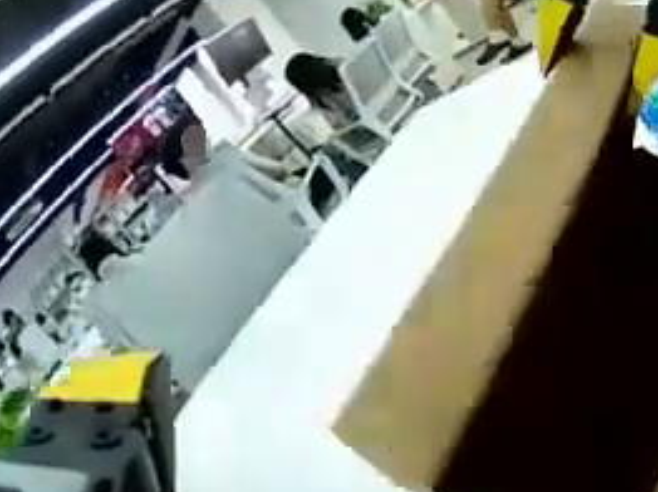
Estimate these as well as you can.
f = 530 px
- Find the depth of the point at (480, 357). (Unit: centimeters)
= 18.4
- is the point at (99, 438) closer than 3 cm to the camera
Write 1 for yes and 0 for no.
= 0
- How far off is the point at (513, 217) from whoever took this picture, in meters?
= 0.214
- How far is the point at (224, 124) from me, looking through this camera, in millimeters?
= 4813
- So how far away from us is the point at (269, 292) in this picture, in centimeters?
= 115.8
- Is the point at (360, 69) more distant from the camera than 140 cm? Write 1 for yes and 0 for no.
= 1
